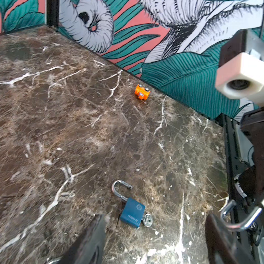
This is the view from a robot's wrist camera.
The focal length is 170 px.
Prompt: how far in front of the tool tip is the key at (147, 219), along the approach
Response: 138 mm

